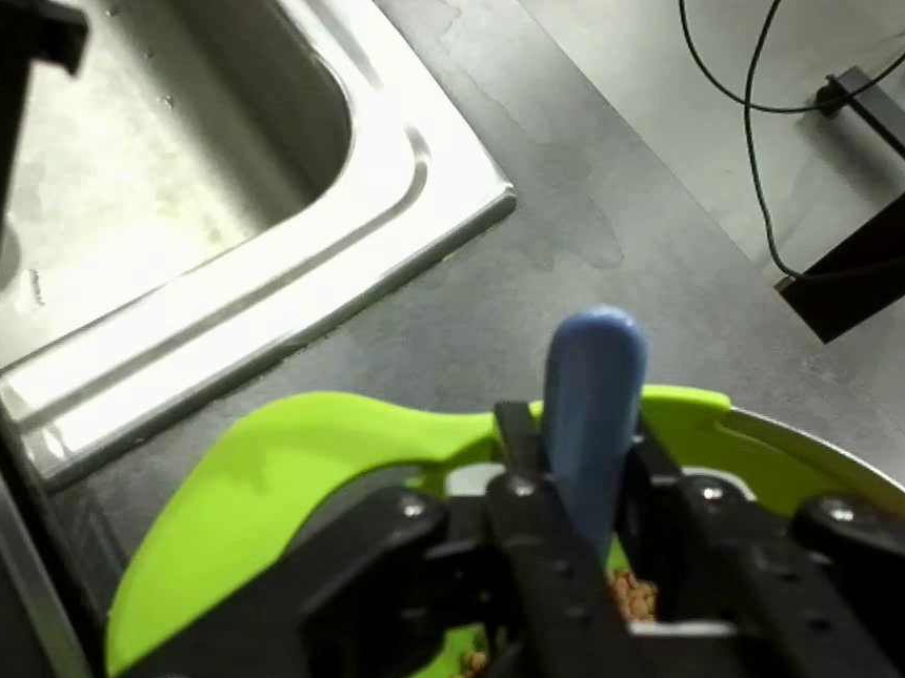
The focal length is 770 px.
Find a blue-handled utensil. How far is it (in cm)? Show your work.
Location: (599, 410)
Endpoints: (541, 421), (634, 437)
Span in the image = sqrt((634 - 541)^2 + (437 - 421)^2) = 94 px
Real span: about 1.8 cm
Depth = focal length * real span / span in the image = 770 * 1.8 / 94 = 14.7 cm
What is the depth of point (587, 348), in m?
0.145
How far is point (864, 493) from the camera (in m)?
0.221
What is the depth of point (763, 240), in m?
1.406
